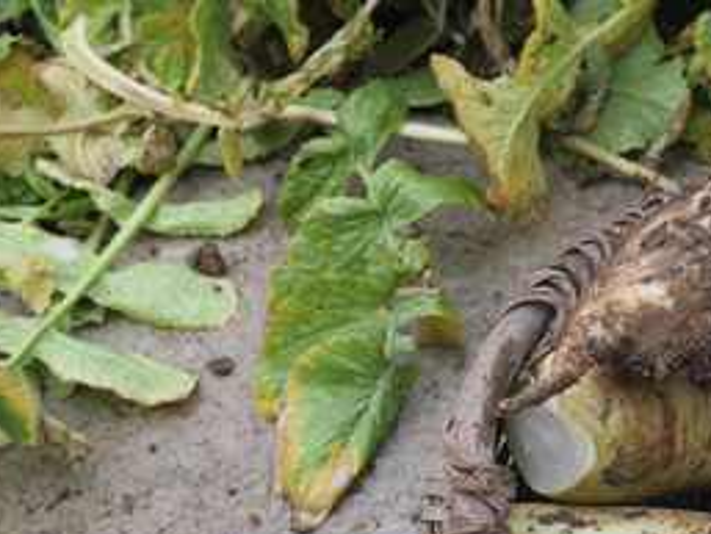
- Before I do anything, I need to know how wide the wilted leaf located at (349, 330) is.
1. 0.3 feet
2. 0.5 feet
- 1.
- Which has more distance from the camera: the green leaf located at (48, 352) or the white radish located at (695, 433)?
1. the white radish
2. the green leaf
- 2.
